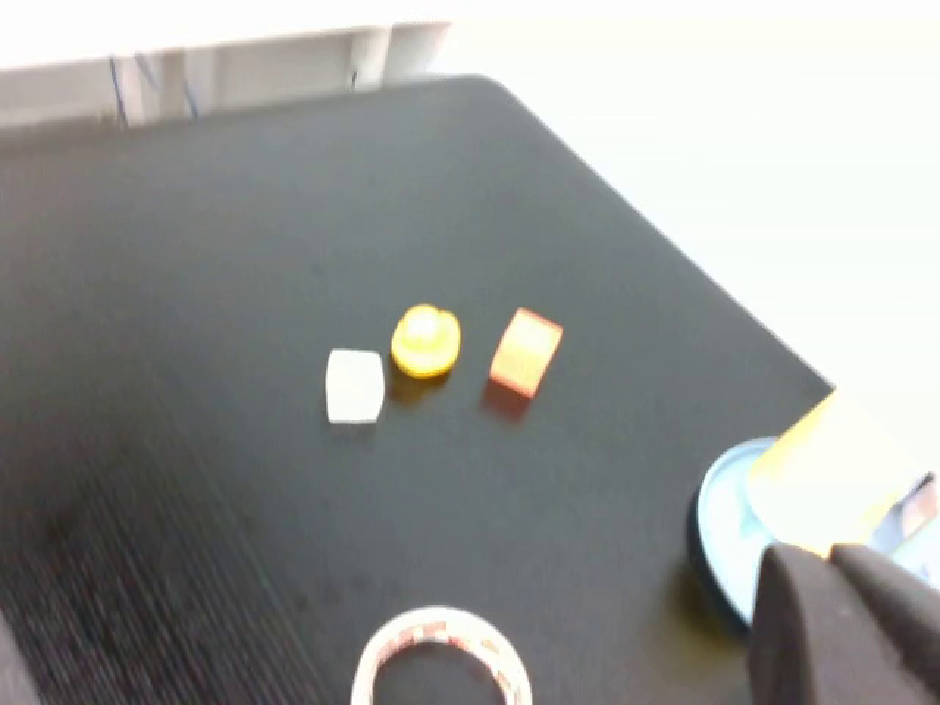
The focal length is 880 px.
In reality, the white block at (354, 370) is 3.8 centimeters wide.
